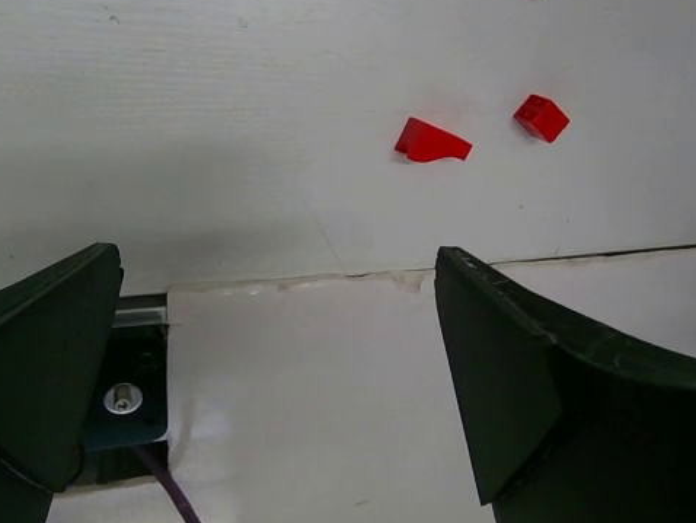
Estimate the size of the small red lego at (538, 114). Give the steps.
Actual size ≈ 2.4 cm
Edges: (524, 103), (559, 132)
Size in pixels = √((559 - 524)² + (132 - 103)²) = 45 px
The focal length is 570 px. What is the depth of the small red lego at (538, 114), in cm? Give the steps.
Distance = focal length × actual size / size in pixels = 570 × 2.4 / 45 = 30.4 cm
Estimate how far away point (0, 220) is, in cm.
25.5
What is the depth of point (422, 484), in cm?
39.8
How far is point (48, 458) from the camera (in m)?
0.11
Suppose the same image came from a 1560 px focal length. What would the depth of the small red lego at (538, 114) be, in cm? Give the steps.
Distance = focal length × actual size / size in pixels = 1560 × 2.4 / 45 = 83.2 cm
